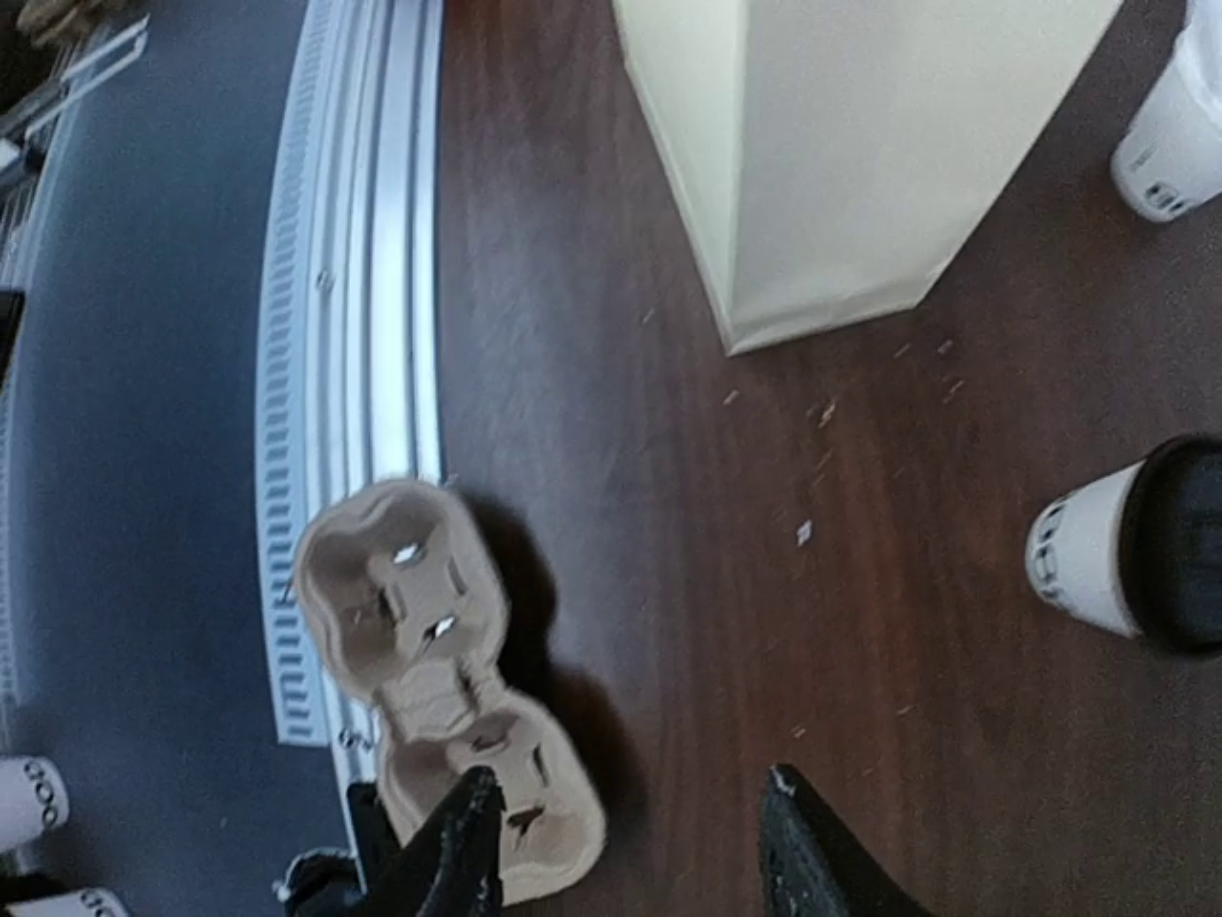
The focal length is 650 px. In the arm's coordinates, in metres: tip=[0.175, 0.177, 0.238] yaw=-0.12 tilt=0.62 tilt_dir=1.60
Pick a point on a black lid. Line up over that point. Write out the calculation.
Black lid: at (1173, 511)
Spot straight below the gripper: (677, 653)
Gap right in the image ≈ 0.185 m
Gap up in the image ≈ 0.046 m
Image right, in the arm's axes = (cos(yaw), sin(yaw)) = (cos(-0.12), sin(-0.12)) = (0.993, -0.120)
Image up, in the arm's axes = (-sin(yaw), cos(yaw)) = (0.120, 0.993)
Move = gap right * image right + gap up * image up = 0.185 * (0.993, -0.120) + 0.046 * (0.120, 0.993) = (0.189, 0.023) m
Target = tip + move = (0.175, 0.177) + (0.189, 0.023) = (0.364, 0.200) m
Distance to move = sqrt(0.189^2 + 0.023^2) = 0.190 m
Lined up already (within 0.02 m)? 0.190 >= 0.02, so no
